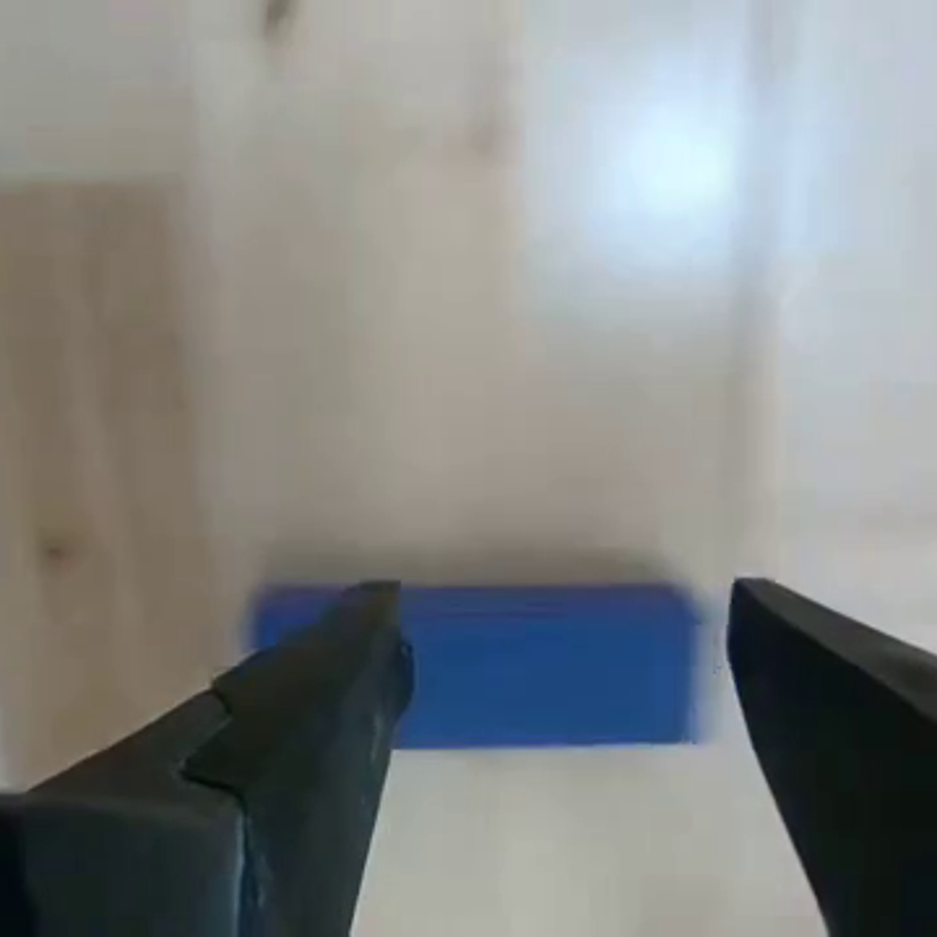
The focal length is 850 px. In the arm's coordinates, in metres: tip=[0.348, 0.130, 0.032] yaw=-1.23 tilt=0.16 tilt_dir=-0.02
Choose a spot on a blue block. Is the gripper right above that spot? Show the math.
Blue block: at (550, 662)
Spot straight below the gripper: (548, 529)
Offset right in the image ≈ -0.001 m
Offset up in the image ≈ -0.020 m
Image right, in the arm's axes = (cos(yaw), sin(yaw)) = (cos(-1.23), sin(-1.23)) = (0.334, -0.942)
Image up, in the arm's axes = (-sin(yaw), cos(yaw)) = (0.942, 0.334)
Move = offset right · image right + offset up · image up = -0.001 · (0.334, -0.942) + (-0.020) · (0.942, 0.334) = (-0.019, -0.006) m
Goal = tip + move = (0.348, 0.130) + (-0.019, -0.006) = (0.329, 0.124) m
Distance to move = √((-0.019)² + (-0.006)²) = 0.01992 m
Lined up (within 0.02 m)? 0.01992 < 0.02, so yes
